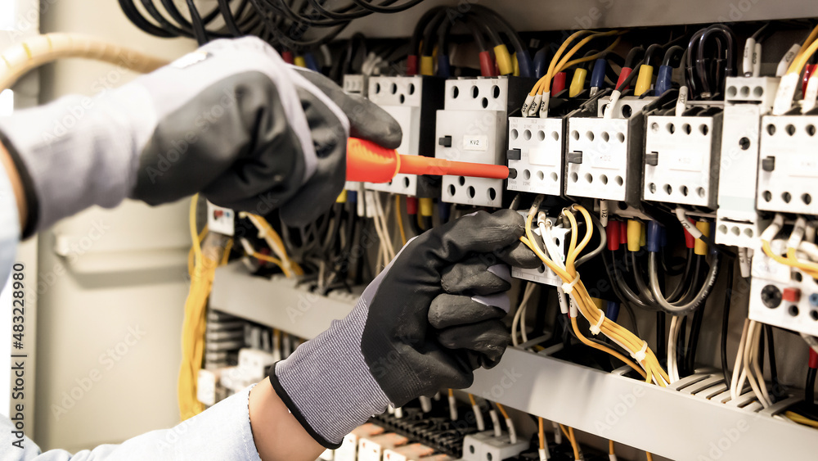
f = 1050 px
The estimated depth of the gray knit glove at x=410, y=327 from the camera is 69.9 cm.
The vector from the gray knit glove at x=410, y=327 to the wire bundle at x=587, y=303 has a length of 12.0 cm.
The distance between the lens and the black cable at x=727, y=320 is 72.3 cm.
Seen from the camera, the white terminal block at x=741, y=159 lies at a depth of 62.9 cm.
Pixel x=294, y=174 sits 58.0 cm from the camera.
Measured from the camera, pixel x=634, y=166 is 67.6 cm away.
The depth of pixel x=738, y=142 is 63.0 cm.
